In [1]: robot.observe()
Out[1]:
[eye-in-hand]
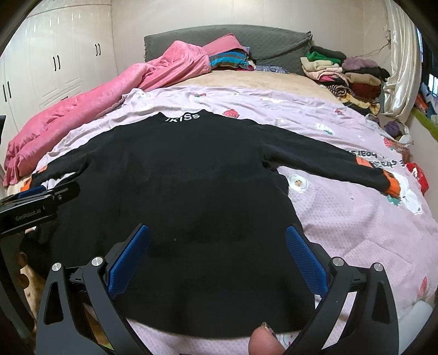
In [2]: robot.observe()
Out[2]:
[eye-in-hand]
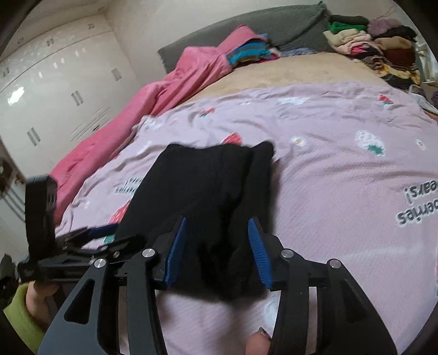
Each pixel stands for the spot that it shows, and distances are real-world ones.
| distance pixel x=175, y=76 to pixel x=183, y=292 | 1.5 m. |
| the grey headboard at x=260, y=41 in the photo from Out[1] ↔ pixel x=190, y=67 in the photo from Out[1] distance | 1.1 m. |
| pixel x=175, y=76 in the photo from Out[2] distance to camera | 1.2 m. |
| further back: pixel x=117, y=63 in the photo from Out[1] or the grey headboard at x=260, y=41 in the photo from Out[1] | Pixel x=117, y=63 in the photo from Out[1]. |
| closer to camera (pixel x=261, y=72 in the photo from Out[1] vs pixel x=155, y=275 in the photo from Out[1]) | Pixel x=155, y=275 in the photo from Out[1]. |
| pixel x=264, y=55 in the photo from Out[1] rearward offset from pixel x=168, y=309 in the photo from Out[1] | 1.4 m. |
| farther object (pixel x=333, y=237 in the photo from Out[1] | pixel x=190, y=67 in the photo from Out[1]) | Pixel x=190, y=67 in the photo from Out[1]. |
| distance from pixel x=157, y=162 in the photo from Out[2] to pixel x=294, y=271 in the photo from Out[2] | 0.3 m. |
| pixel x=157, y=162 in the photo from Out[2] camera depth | 0.3 m. |
